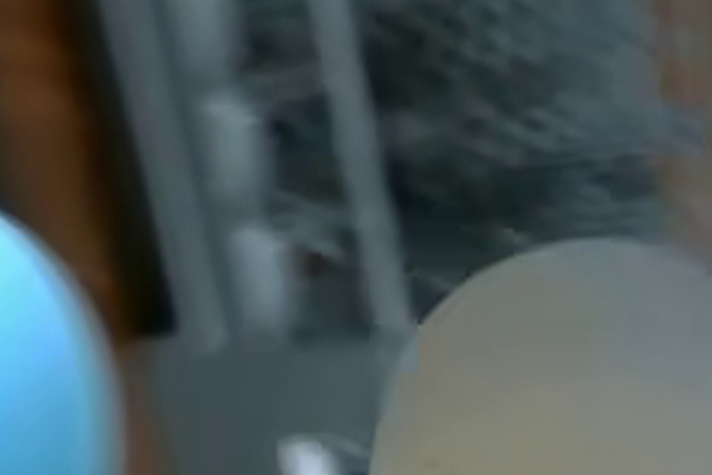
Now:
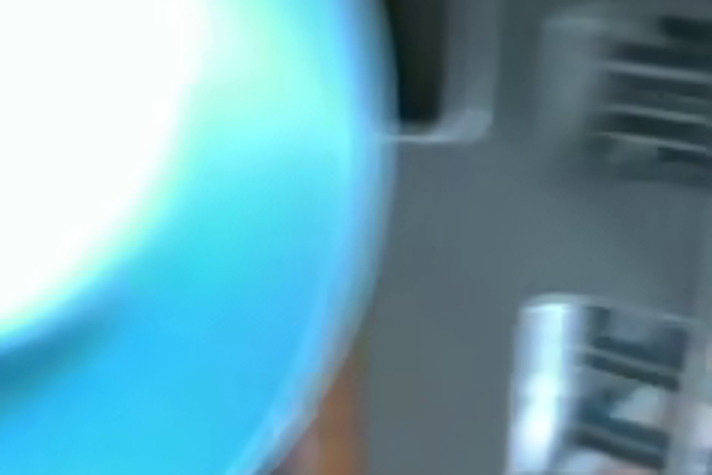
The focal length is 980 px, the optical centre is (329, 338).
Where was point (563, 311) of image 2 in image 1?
[309, 450]
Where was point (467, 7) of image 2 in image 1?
[179, 246]
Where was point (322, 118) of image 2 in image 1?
[55, 354]
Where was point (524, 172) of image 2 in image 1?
[251, 354]
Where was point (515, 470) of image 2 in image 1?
out of view
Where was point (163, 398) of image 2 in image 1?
out of view
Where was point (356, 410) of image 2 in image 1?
out of view
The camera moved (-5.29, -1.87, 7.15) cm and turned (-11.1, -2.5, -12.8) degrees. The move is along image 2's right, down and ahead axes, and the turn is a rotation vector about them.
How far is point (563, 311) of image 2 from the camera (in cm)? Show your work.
Match in image 1: (309, 450)
Lens distortion: small
Corrected for the turn = (309, 450) rotated by (11.1, 2.5, 12.8) degrees = (348, 259)
Parallax in x = 348 - 563 = -215 px
Pixels from centre = 348 - 329 = 19 px
Depth = (focal length * move right - pixels from centre * move ahead) / parallax = (980 * (-5.29) - 19 * 7.15) / (-215) = (-5184.2 - 135.85) / (-215) = -5320.05 / (-215) = 24.7 cm
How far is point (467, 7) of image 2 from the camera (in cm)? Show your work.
Match in image 1: (179, 246)
Lens distortion: small
Corrected for the turn = (179, 246) rotated by (11.1, 2.5, 12.8) degrees = (264, 23)
Parallax in x = 264 - 467 = -203 px
Pixels from centre = 264 - 329 = -65 px
Depth = (focal length * move right - pixels from centre * move ahead) / parallax = (980 * (-5.29) - (-65) * 7.15) / (-203) = (-5184.2 - (-464.75)) / (-203) = -4719.45 / (-203) = 23.2 cm
